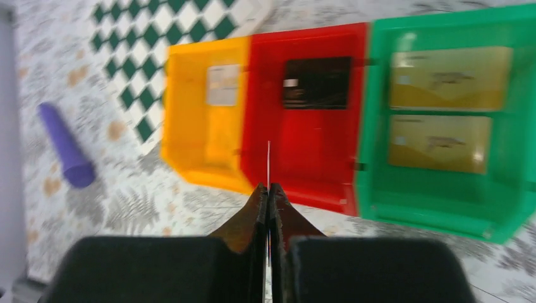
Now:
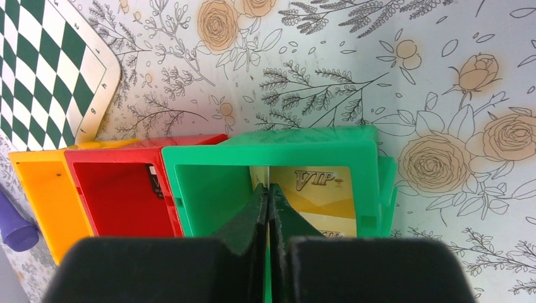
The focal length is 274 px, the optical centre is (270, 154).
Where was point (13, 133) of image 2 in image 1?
[117, 71]
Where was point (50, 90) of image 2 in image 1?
[187, 28]
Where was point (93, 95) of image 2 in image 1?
[237, 26]
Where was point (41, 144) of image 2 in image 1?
[148, 79]
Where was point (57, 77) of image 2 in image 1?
[200, 17]
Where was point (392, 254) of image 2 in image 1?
on the gripper
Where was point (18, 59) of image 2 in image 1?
[162, 4]
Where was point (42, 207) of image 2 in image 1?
[174, 103]
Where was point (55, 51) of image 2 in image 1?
out of view
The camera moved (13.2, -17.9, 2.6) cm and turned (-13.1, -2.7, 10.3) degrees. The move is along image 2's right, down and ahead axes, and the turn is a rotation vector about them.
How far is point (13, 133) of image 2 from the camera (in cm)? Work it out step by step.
In image 1: (117, 71)
Lens distortion: small
Without the rotation = (117, 71) rotated by (13.1, 2.7, -10.3) degrees = (102, 31)
Parallax in y = 31 - 133 = -102 px
Pixels from centre = 31 - 154 = -123 px
Depth = (focal length · move down - pixels from centre · move ahead) / parallax = (274 · (-17.9) - (-123) · 2.6) / (-102) = (-4904.6 - (-319.8)) / (-102) = -4584.8 / (-102) = 44.9 cm
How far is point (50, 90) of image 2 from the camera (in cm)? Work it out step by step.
In image 1: (187, 28)
Lens distortion: small
Without the rotation = (187, 28) rotated by (13.1, 2.7, -10.3) degrees = (161, -36)
Parallax in y = -36 - 90 = -126 px
Pixels from centre = -36 - 154 = -190 px
Depth = (focal length · move down - pixels from centre · move ahead) / parallax = (274 · (-17.9) - (-190) · 2.6) / (-126) = (-4904.6 - (-494)) / (-126) = -4410.6 / (-126) = 35.0 cm
